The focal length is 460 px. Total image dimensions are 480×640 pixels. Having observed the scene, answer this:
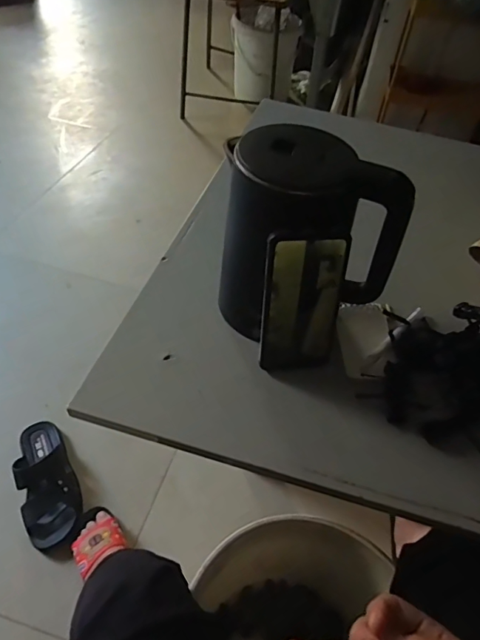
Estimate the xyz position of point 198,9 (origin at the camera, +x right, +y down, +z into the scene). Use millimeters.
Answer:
(-206, -1567, 2337)

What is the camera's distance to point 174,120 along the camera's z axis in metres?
2.130

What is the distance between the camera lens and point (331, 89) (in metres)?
2.362

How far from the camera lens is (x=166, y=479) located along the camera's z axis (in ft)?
3.358

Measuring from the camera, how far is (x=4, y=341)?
1.212 metres

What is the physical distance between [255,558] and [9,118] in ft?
7.040

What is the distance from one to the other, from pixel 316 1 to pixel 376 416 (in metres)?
1.936

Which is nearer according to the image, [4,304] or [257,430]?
[257,430]

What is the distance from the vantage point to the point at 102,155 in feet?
6.163

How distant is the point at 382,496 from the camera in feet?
1.463

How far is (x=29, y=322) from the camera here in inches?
49.37

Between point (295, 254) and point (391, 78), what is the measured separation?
1631 mm

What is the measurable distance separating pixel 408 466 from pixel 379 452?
31 mm

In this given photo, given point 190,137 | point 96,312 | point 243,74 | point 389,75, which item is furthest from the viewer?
point 243,74

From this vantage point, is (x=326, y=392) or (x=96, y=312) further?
(x=96, y=312)

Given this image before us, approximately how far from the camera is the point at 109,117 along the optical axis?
6.986 ft

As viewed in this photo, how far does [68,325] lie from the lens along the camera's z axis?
1.248 meters

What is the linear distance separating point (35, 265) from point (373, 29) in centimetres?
178.2

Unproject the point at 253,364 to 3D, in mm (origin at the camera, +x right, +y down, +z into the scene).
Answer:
(16, 51, 530)

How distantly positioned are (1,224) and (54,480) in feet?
3.174

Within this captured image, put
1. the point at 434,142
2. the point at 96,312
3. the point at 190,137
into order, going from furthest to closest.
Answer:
the point at 190,137 → the point at 96,312 → the point at 434,142

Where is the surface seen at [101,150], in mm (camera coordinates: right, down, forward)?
(-563, -693, 1918)

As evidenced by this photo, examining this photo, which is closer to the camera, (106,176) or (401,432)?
(401,432)
